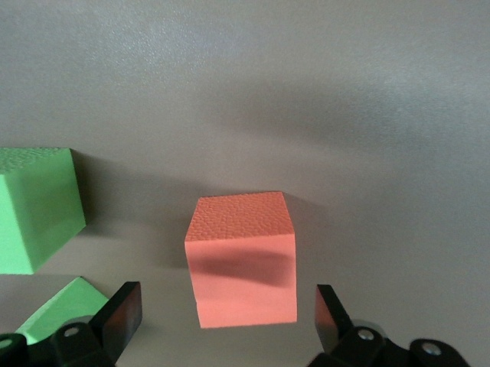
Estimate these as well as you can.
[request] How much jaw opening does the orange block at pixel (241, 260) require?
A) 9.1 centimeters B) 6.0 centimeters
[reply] B)
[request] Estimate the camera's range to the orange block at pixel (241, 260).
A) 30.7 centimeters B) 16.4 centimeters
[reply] B)
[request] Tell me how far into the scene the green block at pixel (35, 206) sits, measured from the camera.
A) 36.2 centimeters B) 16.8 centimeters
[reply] B)
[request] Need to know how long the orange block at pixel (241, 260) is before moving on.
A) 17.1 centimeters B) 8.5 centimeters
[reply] B)
